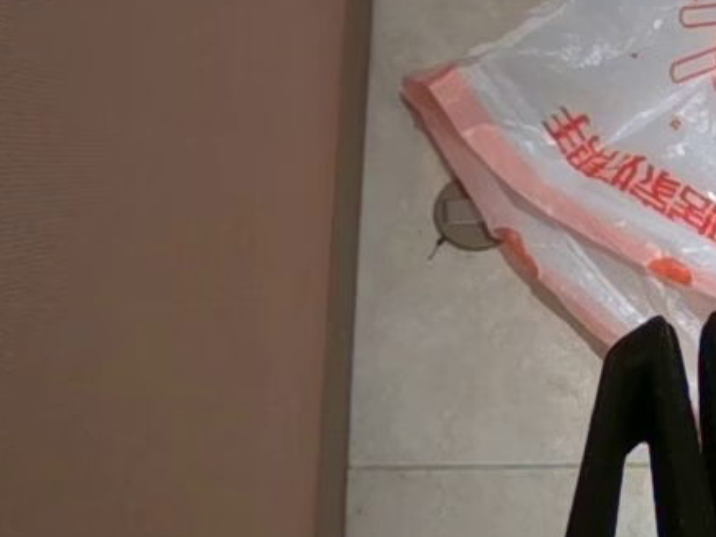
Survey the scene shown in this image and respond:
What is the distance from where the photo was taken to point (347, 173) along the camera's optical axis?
0.734 m

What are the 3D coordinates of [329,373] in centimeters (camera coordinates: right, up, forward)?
(-1.4, -6.3, 65.4)

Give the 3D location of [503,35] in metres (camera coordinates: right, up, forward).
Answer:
(0.112, 0.173, 0.820)

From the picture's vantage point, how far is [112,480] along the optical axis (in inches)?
15.13

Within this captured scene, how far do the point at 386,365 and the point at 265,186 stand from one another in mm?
192

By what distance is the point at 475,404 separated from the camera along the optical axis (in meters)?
0.690

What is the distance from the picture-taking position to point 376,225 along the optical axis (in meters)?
0.758

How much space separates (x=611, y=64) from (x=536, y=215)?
120mm

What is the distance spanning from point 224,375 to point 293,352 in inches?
4.20

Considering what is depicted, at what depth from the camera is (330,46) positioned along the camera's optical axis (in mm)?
722

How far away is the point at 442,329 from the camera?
2.351 ft

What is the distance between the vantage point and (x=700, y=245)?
676 mm

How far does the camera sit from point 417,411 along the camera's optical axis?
0.694 m

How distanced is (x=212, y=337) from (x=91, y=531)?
12.7cm

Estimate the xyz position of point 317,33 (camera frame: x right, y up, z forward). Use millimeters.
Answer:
(-18, 140, 686)

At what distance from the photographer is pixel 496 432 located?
680mm
